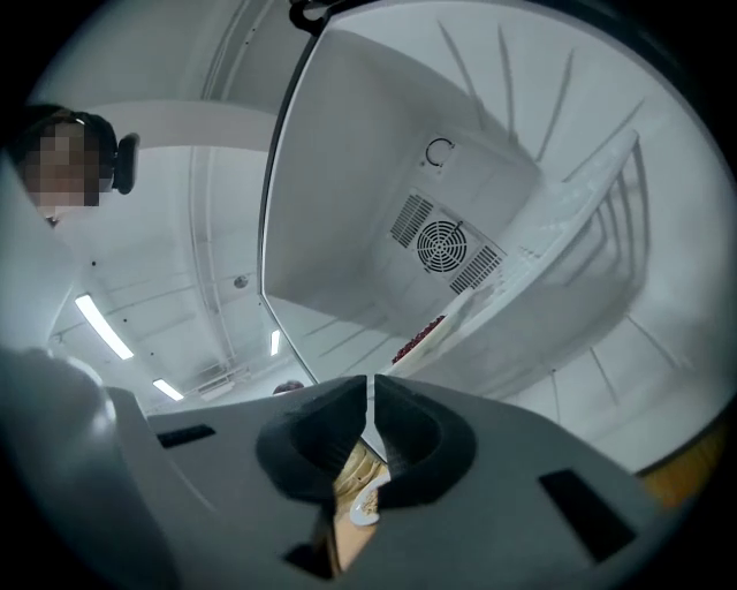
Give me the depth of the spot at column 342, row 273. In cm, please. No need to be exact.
Approximately 37 cm.
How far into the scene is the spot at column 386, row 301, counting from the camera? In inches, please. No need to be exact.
Roughly 14 in.
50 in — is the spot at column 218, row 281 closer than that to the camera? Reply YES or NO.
NO
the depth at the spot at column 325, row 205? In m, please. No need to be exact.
Roughly 0.22 m from the viewpoint.
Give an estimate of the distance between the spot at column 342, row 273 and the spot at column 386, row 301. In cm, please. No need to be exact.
Looks like 11 cm.
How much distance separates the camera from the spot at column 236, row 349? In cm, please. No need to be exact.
350 cm from the camera.
